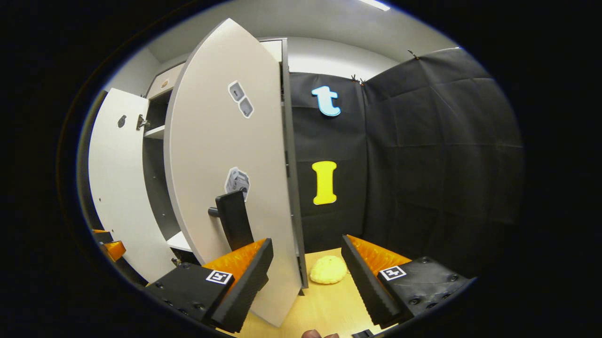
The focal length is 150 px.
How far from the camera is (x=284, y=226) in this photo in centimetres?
31.7

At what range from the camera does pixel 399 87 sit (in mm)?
668

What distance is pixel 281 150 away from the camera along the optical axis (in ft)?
1.06

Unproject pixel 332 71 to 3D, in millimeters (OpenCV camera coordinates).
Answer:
(275, -1041, 1061)

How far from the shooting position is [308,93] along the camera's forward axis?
995 mm

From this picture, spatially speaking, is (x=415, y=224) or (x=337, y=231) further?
(x=337, y=231)

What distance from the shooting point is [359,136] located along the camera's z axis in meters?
1.09

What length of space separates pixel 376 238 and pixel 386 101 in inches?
46.15

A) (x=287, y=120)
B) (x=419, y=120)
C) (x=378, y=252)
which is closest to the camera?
(x=378, y=252)

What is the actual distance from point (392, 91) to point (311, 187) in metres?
0.96

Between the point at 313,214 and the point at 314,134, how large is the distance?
654mm

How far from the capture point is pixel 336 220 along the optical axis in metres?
1.13

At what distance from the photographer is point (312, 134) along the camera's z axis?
3.361 feet

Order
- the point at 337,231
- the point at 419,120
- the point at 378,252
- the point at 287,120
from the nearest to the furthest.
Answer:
the point at 378,252, the point at 287,120, the point at 419,120, the point at 337,231

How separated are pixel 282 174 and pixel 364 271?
274 mm

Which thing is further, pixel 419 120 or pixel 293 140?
pixel 419 120

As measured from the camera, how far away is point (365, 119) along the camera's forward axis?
42.75 inches

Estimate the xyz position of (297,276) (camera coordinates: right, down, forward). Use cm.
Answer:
(-1.4, 37.7, 37.5)

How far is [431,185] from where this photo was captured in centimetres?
57.7

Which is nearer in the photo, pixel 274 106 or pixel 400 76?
pixel 274 106

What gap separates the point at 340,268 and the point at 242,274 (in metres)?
0.71

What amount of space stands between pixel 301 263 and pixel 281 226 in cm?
19.9

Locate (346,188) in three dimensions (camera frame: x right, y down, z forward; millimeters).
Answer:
(335, 132, 1111)
